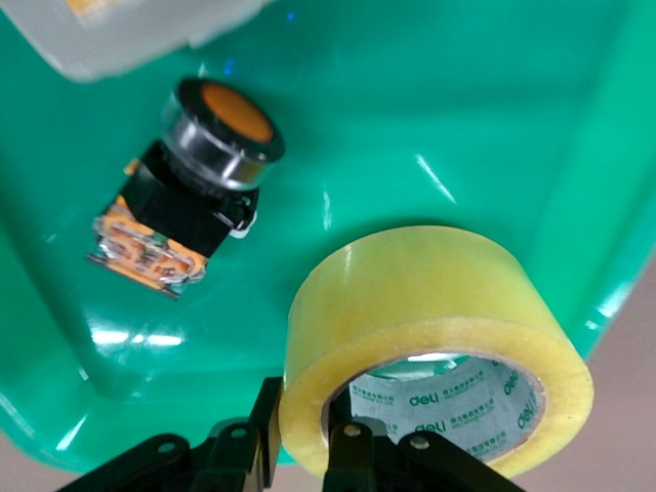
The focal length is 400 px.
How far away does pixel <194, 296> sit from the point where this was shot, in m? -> ~0.174 meters
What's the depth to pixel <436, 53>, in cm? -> ~12.1 centimeters
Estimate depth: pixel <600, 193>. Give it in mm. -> ~150 millimeters
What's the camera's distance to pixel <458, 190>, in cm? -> ~15.2 centimeters
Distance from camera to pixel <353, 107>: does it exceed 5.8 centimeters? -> yes
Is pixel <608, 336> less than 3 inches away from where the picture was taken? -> no
